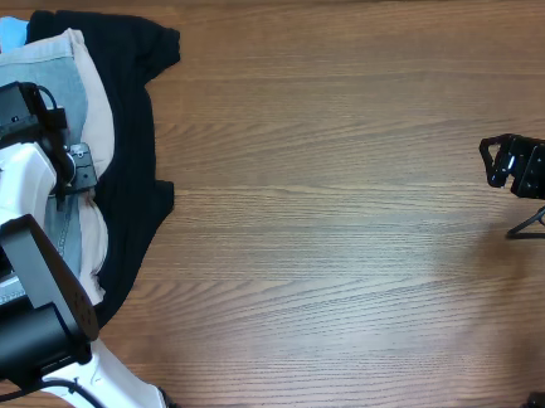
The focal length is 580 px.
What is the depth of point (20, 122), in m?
0.701
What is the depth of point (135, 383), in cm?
64.4
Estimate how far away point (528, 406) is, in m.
0.713
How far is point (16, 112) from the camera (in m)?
0.701
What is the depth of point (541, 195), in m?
0.693
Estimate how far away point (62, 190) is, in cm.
81.5
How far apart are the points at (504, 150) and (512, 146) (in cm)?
1.1
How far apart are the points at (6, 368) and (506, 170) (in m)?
0.553
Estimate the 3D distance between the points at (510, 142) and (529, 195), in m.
0.069
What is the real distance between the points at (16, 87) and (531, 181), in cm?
63.3
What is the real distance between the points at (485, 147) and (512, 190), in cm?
7.9
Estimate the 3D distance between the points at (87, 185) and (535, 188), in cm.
61.2
